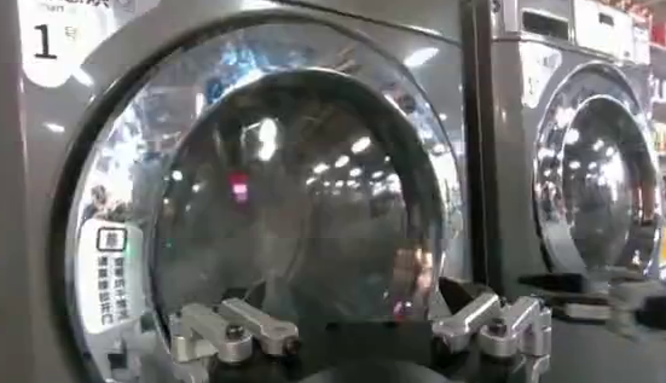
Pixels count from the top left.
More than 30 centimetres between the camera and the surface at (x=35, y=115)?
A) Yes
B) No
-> A
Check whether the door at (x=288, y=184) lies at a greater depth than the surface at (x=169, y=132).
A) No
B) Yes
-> B
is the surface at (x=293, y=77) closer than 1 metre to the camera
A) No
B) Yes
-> B
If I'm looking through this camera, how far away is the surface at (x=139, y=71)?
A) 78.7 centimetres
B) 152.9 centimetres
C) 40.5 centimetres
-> C
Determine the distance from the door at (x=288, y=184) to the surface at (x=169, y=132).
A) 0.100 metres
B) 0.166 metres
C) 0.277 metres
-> B
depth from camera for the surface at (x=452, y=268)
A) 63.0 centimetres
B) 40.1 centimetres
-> A
